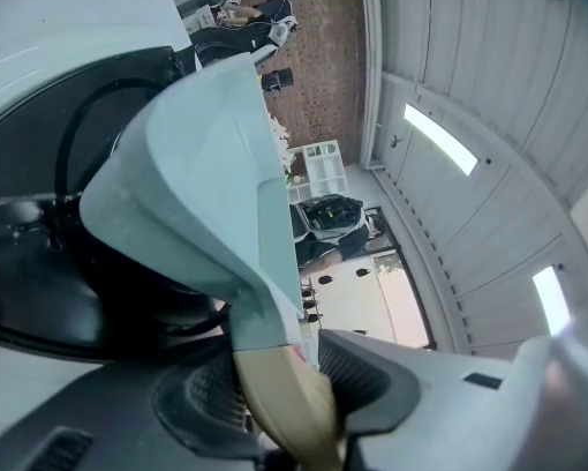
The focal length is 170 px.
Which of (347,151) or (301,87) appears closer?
(301,87)

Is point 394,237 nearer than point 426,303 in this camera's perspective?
No

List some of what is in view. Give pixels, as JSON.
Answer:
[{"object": "pan", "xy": [206, 169]}, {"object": "handle", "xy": [289, 418]}]

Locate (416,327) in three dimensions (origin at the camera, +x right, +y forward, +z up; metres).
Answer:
(1.911, 2.191, -1.385)

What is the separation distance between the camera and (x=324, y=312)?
2.56 meters

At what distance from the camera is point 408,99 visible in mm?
2029

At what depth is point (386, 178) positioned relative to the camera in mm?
3320

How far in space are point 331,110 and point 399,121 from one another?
1191mm

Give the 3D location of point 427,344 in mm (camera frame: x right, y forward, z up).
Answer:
(2038, 2008, -1613)

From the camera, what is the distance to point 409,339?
2.12 meters

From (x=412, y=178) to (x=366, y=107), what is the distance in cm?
149.9

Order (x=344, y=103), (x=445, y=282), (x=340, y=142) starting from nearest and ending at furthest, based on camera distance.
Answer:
(x=445, y=282) < (x=344, y=103) < (x=340, y=142)

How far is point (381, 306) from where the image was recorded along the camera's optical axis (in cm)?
247.0

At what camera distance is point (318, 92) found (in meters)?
2.49

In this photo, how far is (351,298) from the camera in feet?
8.58

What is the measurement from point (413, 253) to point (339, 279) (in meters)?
1.31

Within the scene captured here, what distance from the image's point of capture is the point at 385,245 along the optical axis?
2.95 m

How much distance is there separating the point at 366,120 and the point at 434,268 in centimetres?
280.8
